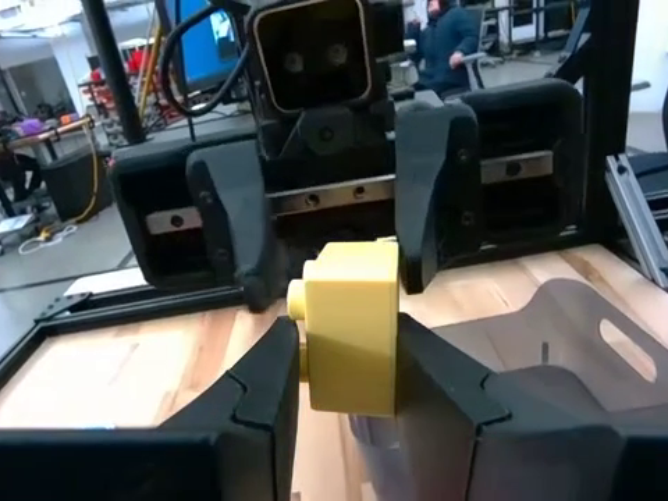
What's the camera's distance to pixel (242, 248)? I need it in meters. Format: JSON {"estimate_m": 0.129}
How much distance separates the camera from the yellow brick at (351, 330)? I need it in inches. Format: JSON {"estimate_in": 3.7}
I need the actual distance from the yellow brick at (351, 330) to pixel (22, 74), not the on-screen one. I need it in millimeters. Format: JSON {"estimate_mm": 5871}
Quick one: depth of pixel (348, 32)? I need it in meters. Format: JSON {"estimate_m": 0.178}
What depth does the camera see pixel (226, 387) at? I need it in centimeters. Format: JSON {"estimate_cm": 6.8}
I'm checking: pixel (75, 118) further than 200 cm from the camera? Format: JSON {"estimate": true}
